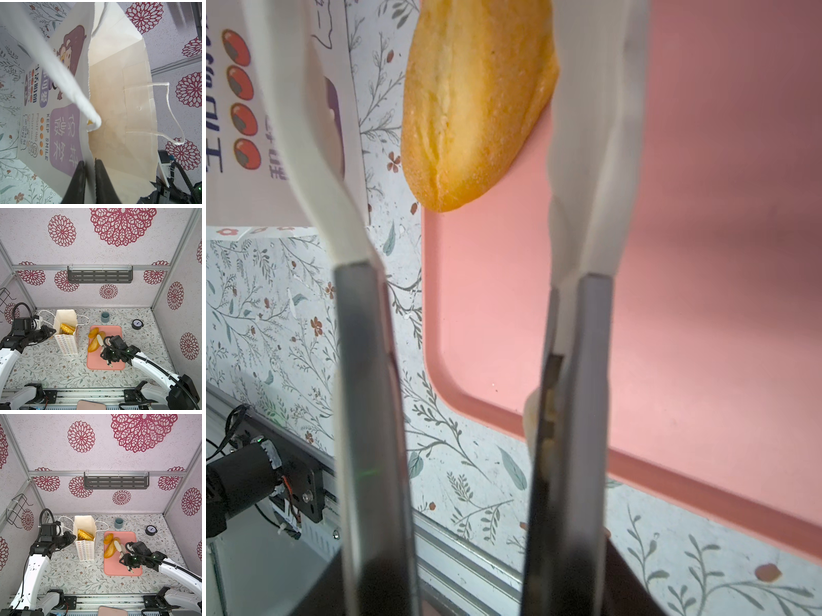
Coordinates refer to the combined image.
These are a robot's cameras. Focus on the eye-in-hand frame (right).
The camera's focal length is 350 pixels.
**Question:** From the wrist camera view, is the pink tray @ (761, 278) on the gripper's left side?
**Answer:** nope

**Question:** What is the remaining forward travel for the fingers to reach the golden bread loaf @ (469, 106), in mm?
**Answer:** 114 mm

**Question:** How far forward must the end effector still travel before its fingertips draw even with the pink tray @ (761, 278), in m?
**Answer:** 0.067 m

